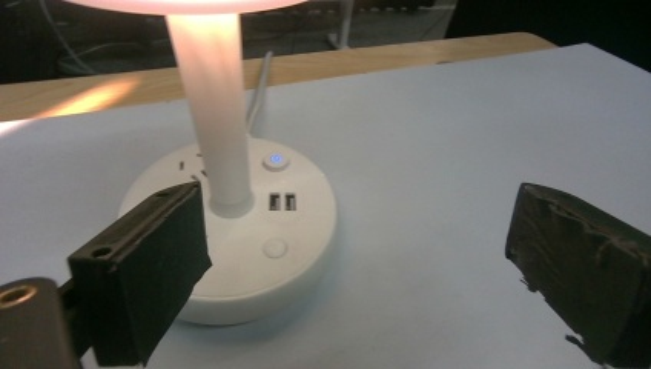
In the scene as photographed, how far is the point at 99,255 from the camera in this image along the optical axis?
0.060 meters

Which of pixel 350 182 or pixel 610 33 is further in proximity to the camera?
pixel 610 33

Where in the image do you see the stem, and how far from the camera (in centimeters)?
(214,116), 13.2 centimeters

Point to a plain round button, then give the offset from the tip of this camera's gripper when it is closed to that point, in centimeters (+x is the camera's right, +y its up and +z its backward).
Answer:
[274, 248], offset (-3.5, -2.4, -5.2)

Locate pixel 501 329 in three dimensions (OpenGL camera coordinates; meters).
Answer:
(0.095, -0.078, -0.179)

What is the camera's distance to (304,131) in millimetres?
280

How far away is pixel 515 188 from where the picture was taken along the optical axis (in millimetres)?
259

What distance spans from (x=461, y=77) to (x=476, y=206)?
20.0 cm

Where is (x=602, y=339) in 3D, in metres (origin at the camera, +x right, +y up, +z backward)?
(0.053, -0.030, -0.064)

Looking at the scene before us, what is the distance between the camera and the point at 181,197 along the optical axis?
0.082 meters

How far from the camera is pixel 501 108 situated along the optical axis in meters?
0.340

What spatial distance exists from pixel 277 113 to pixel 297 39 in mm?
1594

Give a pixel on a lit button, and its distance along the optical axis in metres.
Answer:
(275,162), 0.205 metres

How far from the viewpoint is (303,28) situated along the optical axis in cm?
181.6

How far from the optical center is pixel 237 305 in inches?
5.89

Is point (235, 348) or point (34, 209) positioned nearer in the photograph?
point (235, 348)

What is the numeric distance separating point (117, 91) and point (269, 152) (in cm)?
21.6

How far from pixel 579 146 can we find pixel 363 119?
205mm

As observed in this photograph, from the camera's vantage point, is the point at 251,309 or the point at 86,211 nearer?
the point at 251,309

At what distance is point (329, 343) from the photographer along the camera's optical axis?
16.4cm
